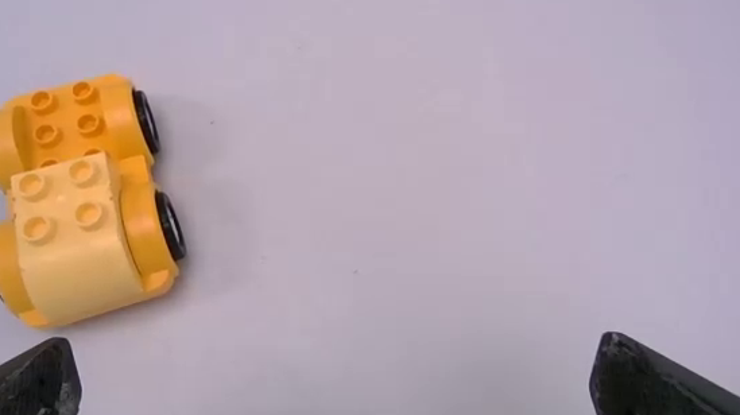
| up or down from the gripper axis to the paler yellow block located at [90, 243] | down |
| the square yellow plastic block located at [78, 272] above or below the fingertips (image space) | above |
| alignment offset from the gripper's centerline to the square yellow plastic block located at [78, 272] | 8.2 centimetres left / 3.0 centimetres down |
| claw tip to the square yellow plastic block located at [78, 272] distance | 11.0 centimetres |
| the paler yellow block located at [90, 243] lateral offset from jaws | 7.9 centimetres left |
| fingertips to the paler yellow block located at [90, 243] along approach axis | 7.1 centimetres |
